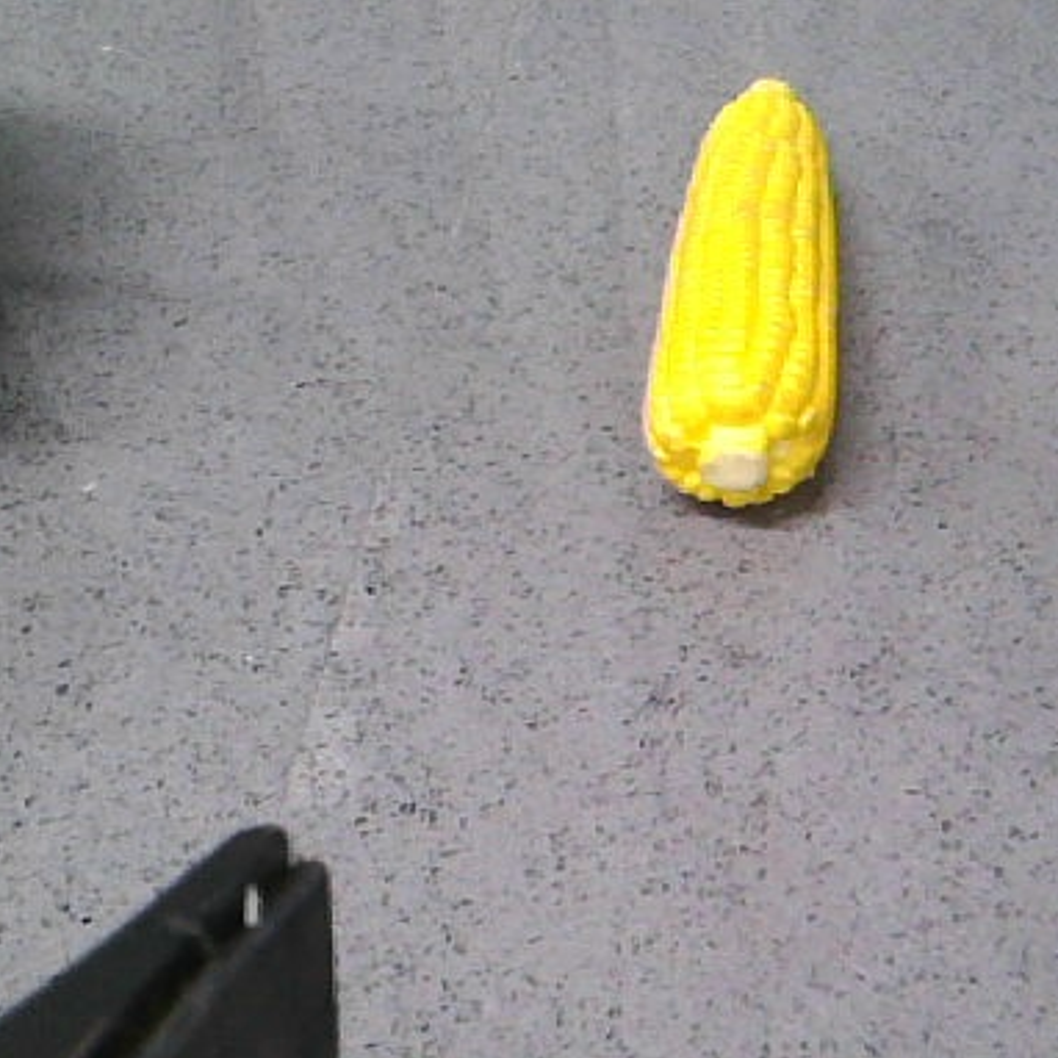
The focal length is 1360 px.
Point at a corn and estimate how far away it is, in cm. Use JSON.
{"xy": [743, 366], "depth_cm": 34.3}
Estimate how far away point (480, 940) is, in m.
0.292
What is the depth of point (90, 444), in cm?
39.2
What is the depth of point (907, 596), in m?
0.351
